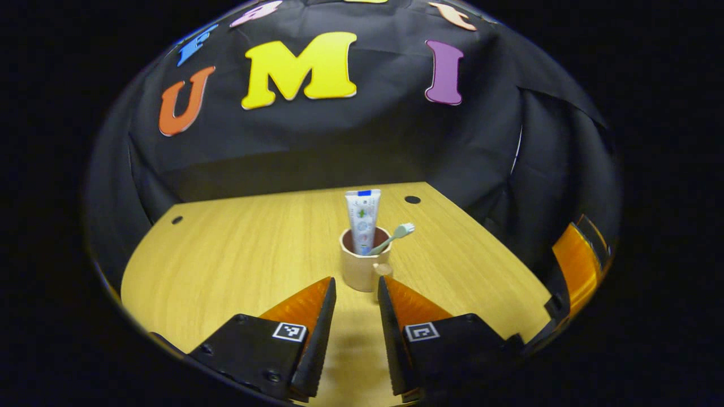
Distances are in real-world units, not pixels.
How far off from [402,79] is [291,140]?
15.20 inches

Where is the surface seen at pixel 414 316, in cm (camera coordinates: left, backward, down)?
(-2.9, -7.8, 6.6)

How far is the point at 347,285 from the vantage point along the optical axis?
26.2 centimetres

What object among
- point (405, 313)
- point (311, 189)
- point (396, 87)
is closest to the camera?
point (405, 313)

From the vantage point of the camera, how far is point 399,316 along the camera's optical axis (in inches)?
3.18

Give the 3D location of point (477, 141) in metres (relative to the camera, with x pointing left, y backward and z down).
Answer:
(-0.412, -0.497, -0.265)

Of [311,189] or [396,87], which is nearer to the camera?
[396,87]

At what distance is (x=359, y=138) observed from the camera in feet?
1.541

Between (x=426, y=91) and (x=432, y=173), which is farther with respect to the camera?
(x=432, y=173)

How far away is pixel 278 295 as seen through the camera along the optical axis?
230 millimetres

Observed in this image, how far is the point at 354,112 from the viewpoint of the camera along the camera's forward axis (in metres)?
0.437

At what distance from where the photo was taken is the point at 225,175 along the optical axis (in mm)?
455

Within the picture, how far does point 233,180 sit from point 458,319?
0.634 m

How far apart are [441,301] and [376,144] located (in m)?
0.463

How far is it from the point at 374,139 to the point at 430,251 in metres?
0.365

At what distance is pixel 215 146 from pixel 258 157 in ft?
0.528

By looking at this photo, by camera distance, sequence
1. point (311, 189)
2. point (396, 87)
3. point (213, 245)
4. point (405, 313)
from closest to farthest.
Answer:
point (405, 313) < point (213, 245) < point (396, 87) < point (311, 189)

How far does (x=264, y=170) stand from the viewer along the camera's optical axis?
484 millimetres

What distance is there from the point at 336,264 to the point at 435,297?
0.179m

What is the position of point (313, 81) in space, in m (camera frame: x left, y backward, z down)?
(0.131, -0.376, -0.402)

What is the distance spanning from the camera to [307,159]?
494mm

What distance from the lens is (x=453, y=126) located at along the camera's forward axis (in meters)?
0.476

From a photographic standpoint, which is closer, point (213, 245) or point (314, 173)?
point (213, 245)
